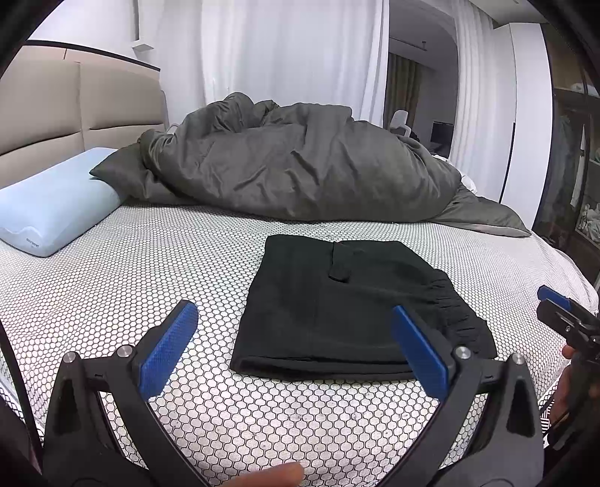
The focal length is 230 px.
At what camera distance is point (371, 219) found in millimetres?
608

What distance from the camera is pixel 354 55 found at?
147.1 centimetres

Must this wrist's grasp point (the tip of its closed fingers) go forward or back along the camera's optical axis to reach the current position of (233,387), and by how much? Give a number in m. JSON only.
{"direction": "forward", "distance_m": 0.047}

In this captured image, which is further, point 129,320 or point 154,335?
point 129,320

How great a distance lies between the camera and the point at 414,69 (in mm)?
2592

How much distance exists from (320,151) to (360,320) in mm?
471

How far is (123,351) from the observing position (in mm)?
66

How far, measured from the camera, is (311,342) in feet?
0.763

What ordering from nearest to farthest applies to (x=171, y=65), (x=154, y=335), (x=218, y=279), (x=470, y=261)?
(x=154, y=335) → (x=218, y=279) → (x=470, y=261) → (x=171, y=65)

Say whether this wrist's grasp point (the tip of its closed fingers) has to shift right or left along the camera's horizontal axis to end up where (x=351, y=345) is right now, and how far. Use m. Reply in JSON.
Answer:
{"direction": "right", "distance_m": 0.065}

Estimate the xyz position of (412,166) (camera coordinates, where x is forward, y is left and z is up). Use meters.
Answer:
(0.550, -0.331, 0.211)

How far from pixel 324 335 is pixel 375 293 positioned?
112 millimetres

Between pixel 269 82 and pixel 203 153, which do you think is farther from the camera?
pixel 269 82

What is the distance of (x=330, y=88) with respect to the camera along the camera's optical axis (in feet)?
5.307

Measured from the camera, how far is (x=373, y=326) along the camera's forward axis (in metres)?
0.259

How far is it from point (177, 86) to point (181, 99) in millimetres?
141

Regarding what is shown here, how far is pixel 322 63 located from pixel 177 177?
175.5cm

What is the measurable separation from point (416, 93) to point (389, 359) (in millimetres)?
4152

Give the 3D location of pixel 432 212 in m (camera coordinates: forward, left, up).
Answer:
(0.617, -0.434, 0.094)

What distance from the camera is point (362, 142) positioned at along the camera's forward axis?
57.5 cm

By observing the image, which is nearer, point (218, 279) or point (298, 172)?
point (218, 279)

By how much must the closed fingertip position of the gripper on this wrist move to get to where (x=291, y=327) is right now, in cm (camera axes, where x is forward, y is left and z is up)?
(11.6, 0.0, -6.0)

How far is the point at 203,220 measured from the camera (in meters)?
0.519

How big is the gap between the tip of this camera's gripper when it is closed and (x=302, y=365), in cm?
11.1

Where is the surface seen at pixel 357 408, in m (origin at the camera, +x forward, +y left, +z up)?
(0.163, -0.060, -0.150)

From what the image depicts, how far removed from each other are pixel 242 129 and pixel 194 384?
0.784 meters

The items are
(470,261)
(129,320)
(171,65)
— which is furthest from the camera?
(171,65)
